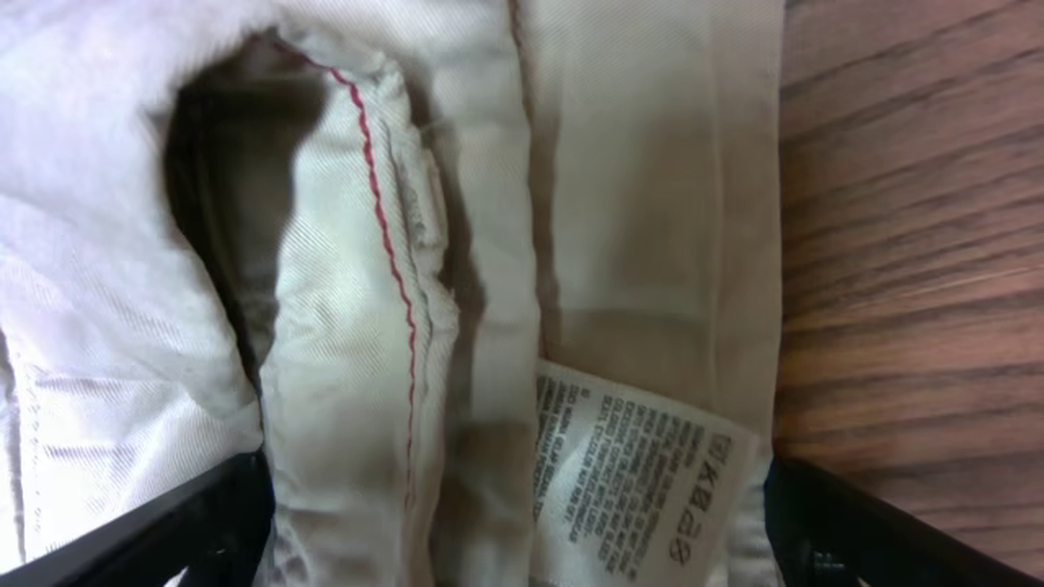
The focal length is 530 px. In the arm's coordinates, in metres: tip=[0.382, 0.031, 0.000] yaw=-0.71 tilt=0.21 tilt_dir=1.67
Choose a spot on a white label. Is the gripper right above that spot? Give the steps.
White label: at (643, 459)
Spot straight below the gripper: (516, 485)
Error right in the picture ~ 0.021 m
Error up in the picture ~ 0.010 m
Picture right, in the arm's axes = (cos(yaw), sin(yaw)) = (cos(-0.71), sin(-0.71)) = (0.758, -0.652)
Picture up, in the arm's axes = (-sin(yaw), cos(yaw)) = (0.652, 0.758)
Move = error right * picture right + error up * picture up = 0.021 * (0.758, -0.652) + 0.010 * (0.652, 0.758) = (0.022, -0.006) m
New position = tip + move = (0.382, 0.031) + (0.022, -0.006) = (0.404, 0.025) m
Distance to move = sqrt(0.022**2 + (-0.006)**2) = 0.023 m
Lined up (within 0.02 m)? 0.023 >= 0.02, so no
